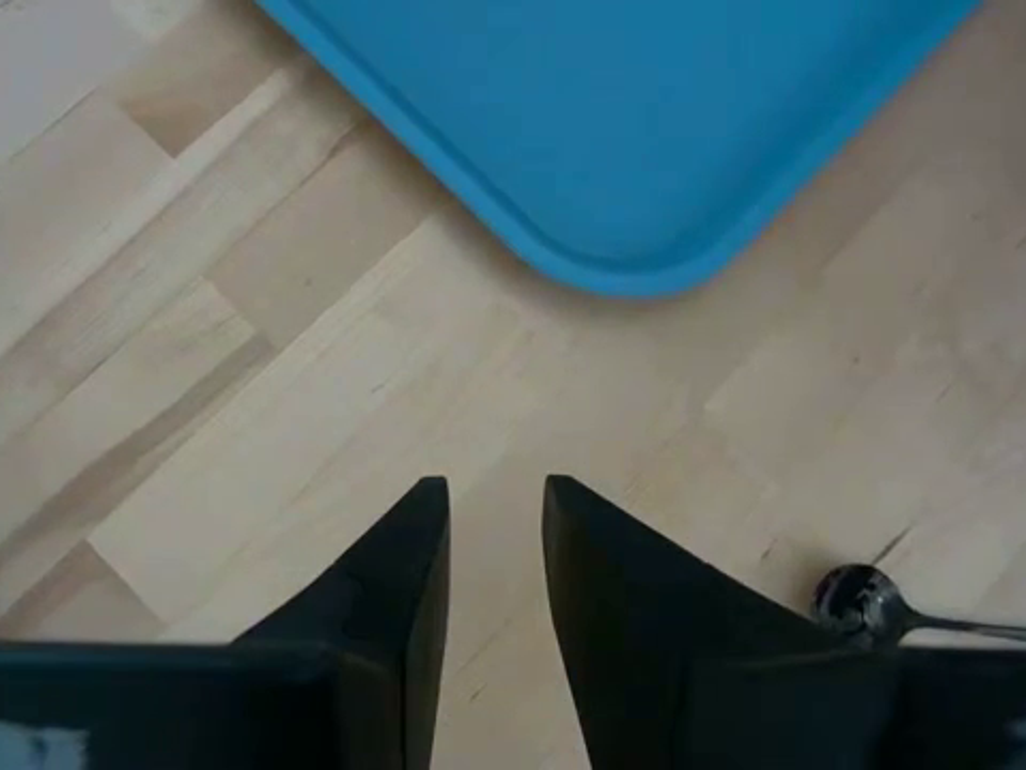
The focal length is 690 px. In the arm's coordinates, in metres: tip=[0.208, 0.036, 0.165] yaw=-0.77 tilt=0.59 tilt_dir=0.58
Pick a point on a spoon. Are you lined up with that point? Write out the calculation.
Spoon: at (900, 612)
Where the gripper would land: (389, 535)
Gap right in the image ≈ 0.201 m
Gap up in the image ≈ -0.029 m
Image right, in the arm's axes = (cos(yaw), sin(yaw)) = (cos(-0.77), sin(-0.77)) = (0.718, -0.696)
Image up, in the arm's axes = (-sin(yaw), cos(yaw)) = (0.696, 0.718)
Move = gap right × image right + gap up × image up = 0.201 × (0.718, -0.696) + (-0.029) × (0.696, 0.718) = (0.124, -0.161) m
Target = tip + move = (0.208, 0.036) + (0.124, -0.161) = (0.332, -0.125) m
Length of the move = √(0.124² + (-0.161)²) = 0.203 m
Lined up (within 0.02 m)? 0.203 ≥ 0.02, so no
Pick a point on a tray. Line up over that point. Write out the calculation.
Tray: at (633, 118)
Where the gripper would land: (389, 535)
Gap right in the image ≈ 0.105 m
Gap up in the image ≈ 0.182 m
Image right, in the arm's axes = (cos(yaw), sin(yaw)) = (cos(-0.77), sin(-0.77)) = (0.718, -0.696)
Image up, in the arm's axes = (-sin(yaw), cos(yaw)) = (0.696, 0.718)
Move = gap right × image right + gap up × image up = 0.105 × (0.718, -0.696) + 0.182 × (0.696, 0.718) = (0.202, 0.058) m
Target = tip + move = (0.208, 0.036) + (0.202, 0.058) = (0.410, 0.094) m
Length of the move = √(0.202² + 0.058²) = 0.210 m
Already lined up (within 0.02 m)? 0.210 ≥ 0.02, so no
